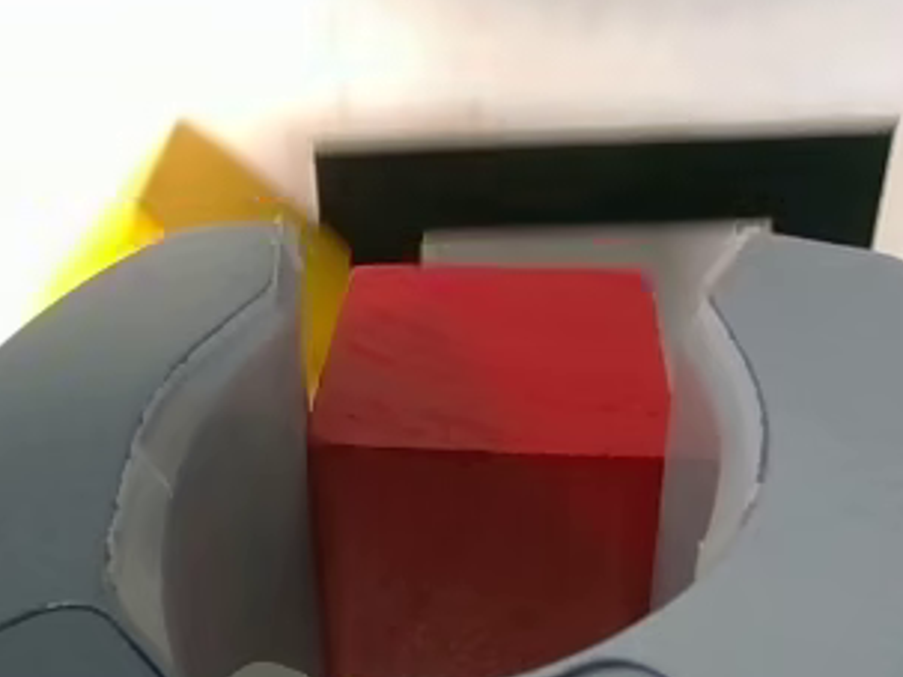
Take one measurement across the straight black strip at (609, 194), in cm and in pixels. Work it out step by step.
Actual span: about 9.7 cm
Edges: (320, 204), (880, 186)
Apparent span = sqrt((880 - 320)^2 + (204 - 186)^2) = 560 px
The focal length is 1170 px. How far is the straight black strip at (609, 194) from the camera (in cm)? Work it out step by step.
Depth = focal length * actual span / apparent span = 1170 * 9.7 / 560 = 20.3 cm
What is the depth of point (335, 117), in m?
0.20
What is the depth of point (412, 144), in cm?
20.4
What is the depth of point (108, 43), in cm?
19.9
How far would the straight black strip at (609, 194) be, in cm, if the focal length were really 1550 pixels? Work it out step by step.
Depth = focal length * actual span / apparent span = 1550 * 9.7 / 560 = 26.8 cm
